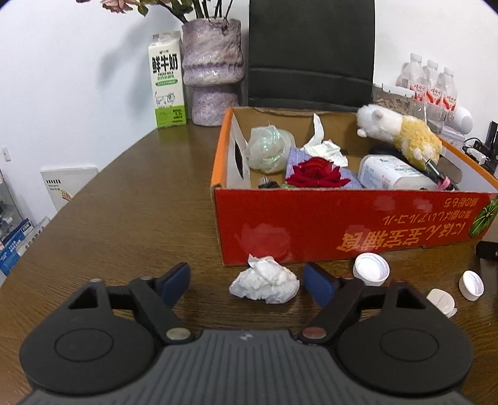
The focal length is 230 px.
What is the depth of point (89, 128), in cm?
63.5
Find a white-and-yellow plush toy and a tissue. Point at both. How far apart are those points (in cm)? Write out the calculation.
White-and-yellow plush toy: at (407, 132), depth ~ 24.6 cm
Tissue: at (267, 280), depth ~ 14.4 cm
Gap across the image ~ 25.0 cm
Depth gap = 24.6 - 14.4 = 10.2 cm
Distance = sqrt(gap across the image**2 + depth gap**2) = sqrt(25.0**2 + 10.2**2) = 27.0 cm
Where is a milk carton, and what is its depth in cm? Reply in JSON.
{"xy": [165, 58], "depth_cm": 41.4}
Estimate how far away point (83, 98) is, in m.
0.57
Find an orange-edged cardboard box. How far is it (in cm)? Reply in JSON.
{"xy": [296, 225], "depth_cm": 15.0}
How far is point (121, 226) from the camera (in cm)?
22.1
